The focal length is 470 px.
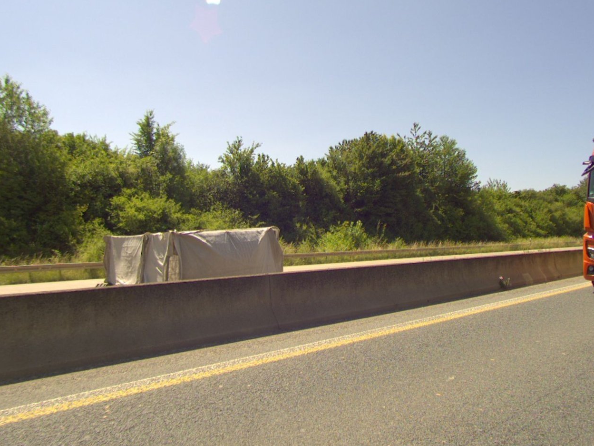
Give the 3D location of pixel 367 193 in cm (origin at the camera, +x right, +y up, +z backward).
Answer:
(706, 284, -4784)

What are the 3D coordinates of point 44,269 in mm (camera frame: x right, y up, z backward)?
(-11629, -2044, -21231)

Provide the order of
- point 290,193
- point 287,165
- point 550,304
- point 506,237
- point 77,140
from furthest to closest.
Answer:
point 506,237, point 287,165, point 290,193, point 77,140, point 550,304

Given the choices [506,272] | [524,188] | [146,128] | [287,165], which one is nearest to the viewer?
[506,272]

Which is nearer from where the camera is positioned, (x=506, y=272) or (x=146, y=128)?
(x=506, y=272)

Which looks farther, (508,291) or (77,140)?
(77,140)

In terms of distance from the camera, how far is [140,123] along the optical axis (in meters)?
35.8

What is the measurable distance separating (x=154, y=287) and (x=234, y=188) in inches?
1269

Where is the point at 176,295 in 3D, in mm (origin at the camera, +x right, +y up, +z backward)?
(-1600, -928, -6165)

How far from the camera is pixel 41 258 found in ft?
81.4

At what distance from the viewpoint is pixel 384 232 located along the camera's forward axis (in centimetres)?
4798

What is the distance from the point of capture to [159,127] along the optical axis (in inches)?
1385

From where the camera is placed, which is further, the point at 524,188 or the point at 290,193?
the point at 524,188

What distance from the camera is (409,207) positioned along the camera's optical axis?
5243 centimetres

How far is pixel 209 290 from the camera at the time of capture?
6503mm

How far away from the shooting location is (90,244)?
24551 mm

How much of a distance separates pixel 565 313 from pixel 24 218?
91.4 ft

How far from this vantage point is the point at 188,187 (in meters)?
35.5

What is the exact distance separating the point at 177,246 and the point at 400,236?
39117 millimetres

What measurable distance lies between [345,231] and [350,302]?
3167 centimetres

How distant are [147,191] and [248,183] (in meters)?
10.4

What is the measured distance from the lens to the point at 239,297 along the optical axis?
6851mm

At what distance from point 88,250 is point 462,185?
5037cm
